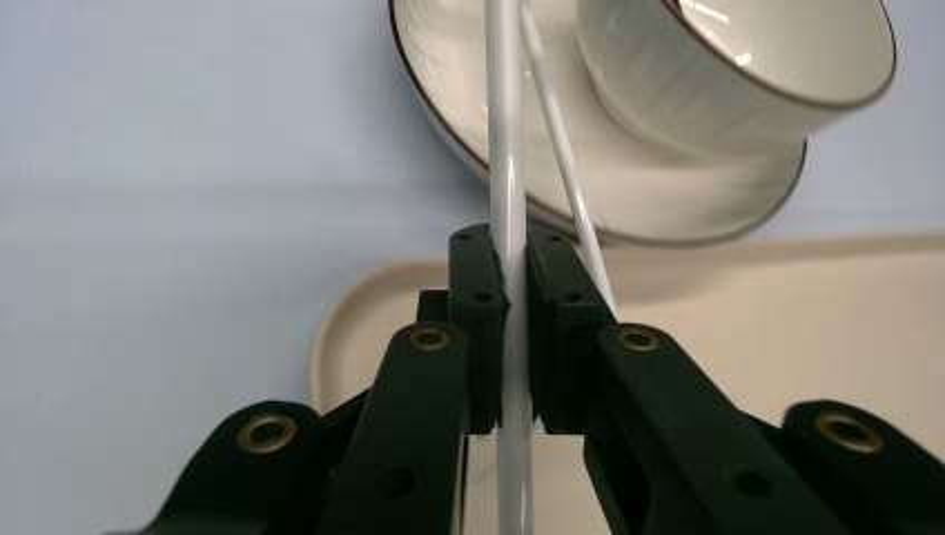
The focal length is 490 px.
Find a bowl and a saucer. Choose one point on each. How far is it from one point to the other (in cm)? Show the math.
Bowl: at (723, 76), depth ~ 14.0 cm
Saucer: at (671, 206), depth ~ 19.7 cm
Difference in the image plane ~ 3.2 cm
Depth difference = 19.7 - 14.0 = 5.7 cm
Straight-line distance = sqrt(difference in the image plane**2 + depth difference**2) = sqrt(3.2**2 + 5.7**2) = 6.5 cm
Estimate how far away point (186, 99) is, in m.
0.167
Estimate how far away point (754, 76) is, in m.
0.138
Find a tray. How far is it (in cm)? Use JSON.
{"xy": [783, 313], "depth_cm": 20.1}
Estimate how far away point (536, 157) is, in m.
0.191
